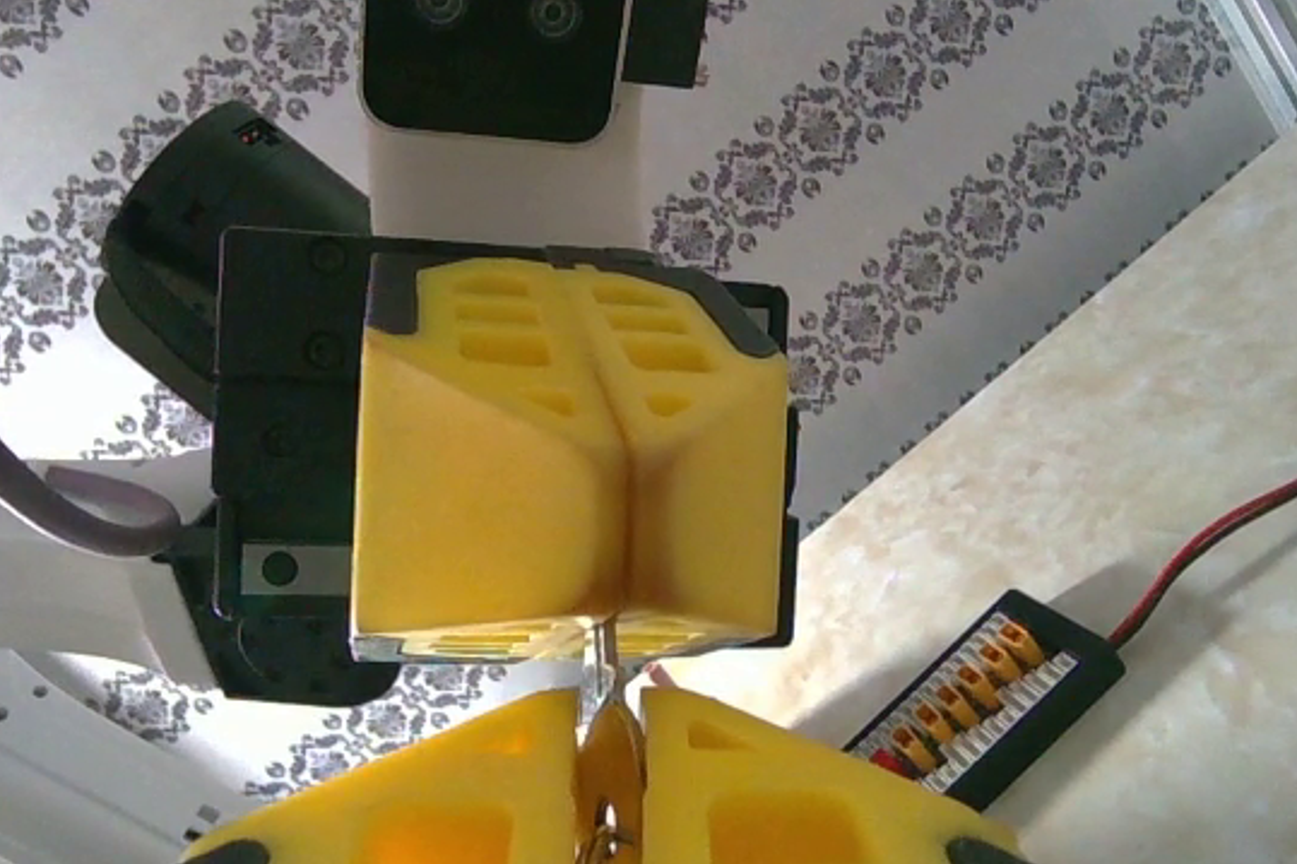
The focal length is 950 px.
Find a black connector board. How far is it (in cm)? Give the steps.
Pixel: (1023, 672)
Opposite edges: (940, 658), (1035, 757)
Span in the image = sqrt((1035 - 940)**2 + (757 - 658)**2) = 137 px
Actual span ~ 6.1 cm
Depth = focal length * actual span / span in the image = 950 * 6.1 / 137 = 42.3 cm
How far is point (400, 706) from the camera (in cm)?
73.2
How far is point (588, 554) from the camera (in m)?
0.09
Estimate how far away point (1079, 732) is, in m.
0.40
